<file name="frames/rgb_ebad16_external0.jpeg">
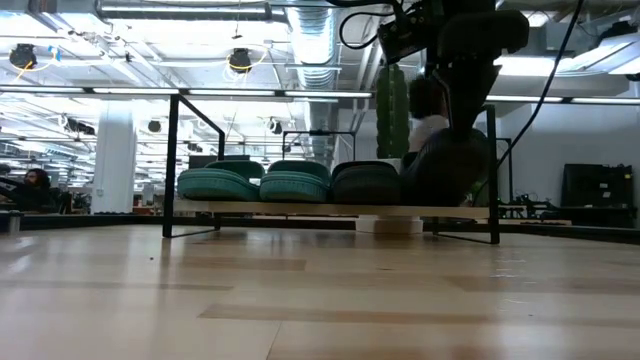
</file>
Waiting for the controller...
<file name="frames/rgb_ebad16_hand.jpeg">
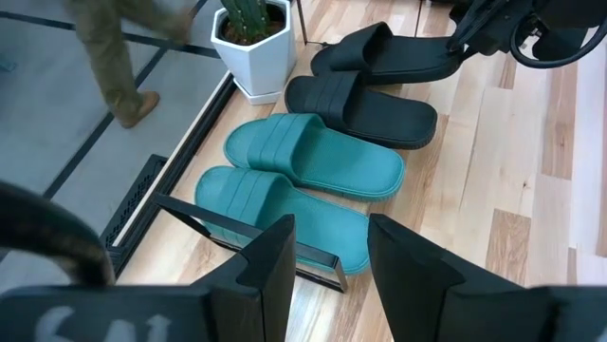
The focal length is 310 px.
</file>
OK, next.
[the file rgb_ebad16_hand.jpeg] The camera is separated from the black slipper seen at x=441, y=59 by 40.7 centimeters.
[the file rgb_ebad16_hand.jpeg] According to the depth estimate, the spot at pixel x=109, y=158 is 166.2 centimeters from the camera.
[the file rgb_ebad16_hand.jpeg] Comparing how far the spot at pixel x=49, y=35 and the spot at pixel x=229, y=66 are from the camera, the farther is the spot at pixel x=49, y=35.
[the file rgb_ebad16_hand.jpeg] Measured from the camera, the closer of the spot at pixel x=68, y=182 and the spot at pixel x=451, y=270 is the spot at pixel x=451, y=270.
